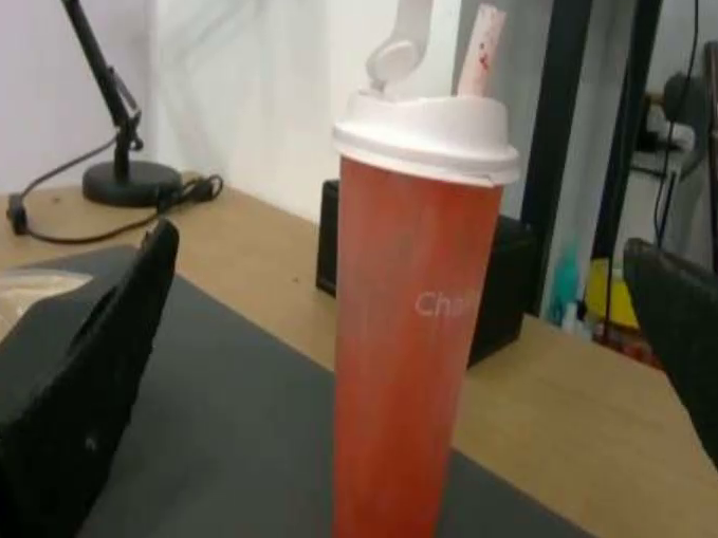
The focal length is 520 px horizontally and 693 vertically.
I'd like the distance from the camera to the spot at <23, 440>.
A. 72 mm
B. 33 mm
A.
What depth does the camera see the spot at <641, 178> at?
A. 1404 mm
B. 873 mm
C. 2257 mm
A.
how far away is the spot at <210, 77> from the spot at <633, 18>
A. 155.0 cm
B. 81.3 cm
B.
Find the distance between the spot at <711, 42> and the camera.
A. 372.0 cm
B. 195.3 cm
B.
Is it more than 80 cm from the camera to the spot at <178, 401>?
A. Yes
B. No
B.
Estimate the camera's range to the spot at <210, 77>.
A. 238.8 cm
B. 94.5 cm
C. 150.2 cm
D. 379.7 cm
B.
